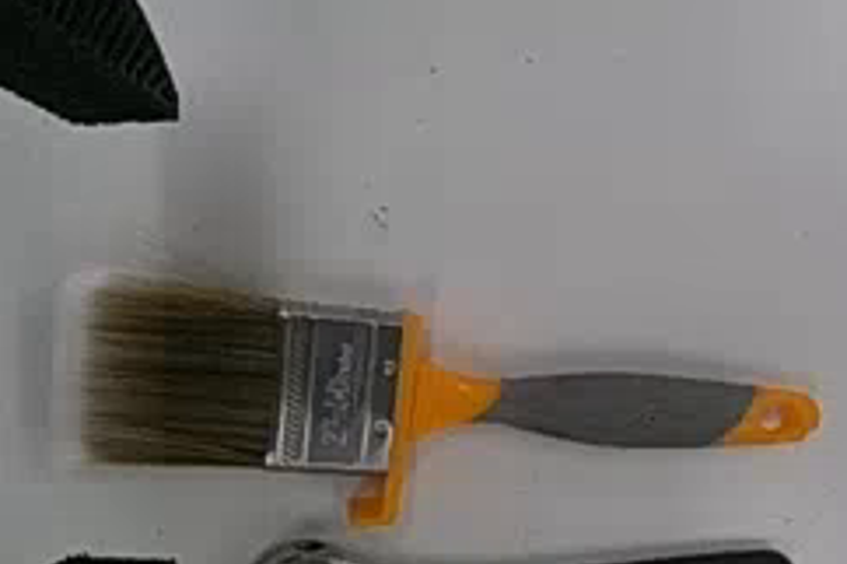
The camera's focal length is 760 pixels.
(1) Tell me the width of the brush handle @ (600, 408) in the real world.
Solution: 0.9 in
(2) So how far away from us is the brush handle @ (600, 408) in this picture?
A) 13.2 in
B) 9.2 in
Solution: B
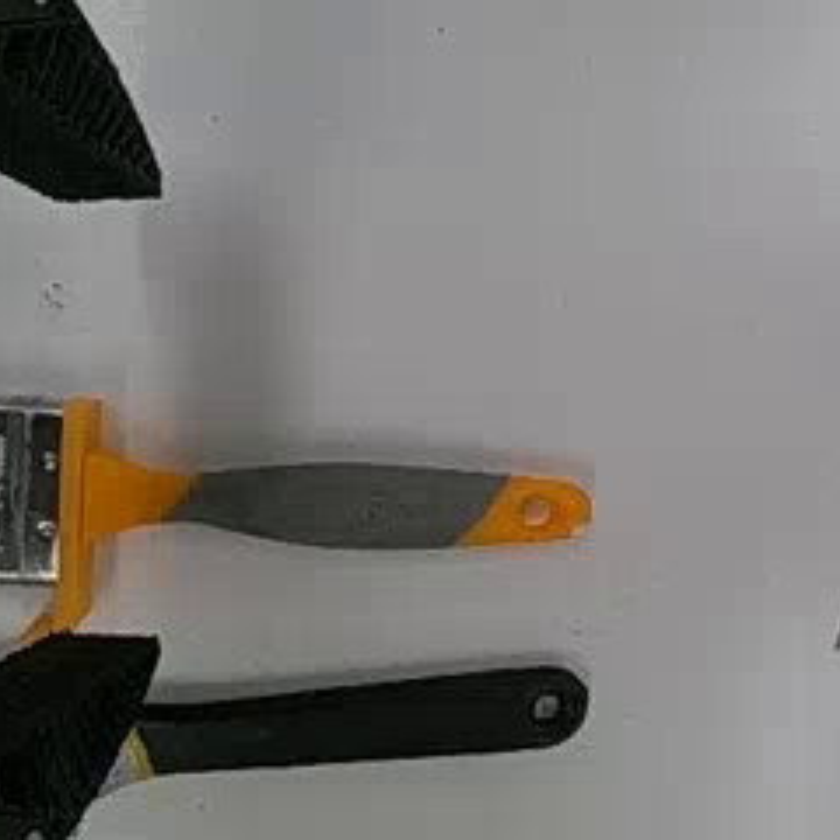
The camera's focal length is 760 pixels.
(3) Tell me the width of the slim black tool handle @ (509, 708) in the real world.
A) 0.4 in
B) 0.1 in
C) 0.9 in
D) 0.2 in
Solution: C
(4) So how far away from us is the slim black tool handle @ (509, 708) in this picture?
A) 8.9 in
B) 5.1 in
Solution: A
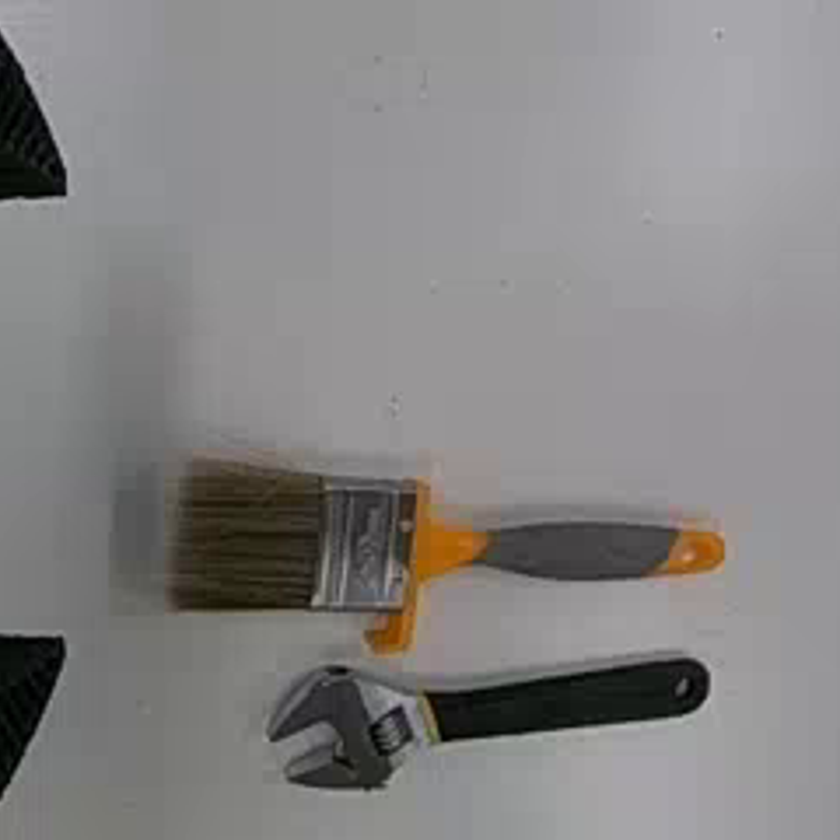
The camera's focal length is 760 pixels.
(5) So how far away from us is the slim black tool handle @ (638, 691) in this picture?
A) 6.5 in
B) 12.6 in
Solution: B
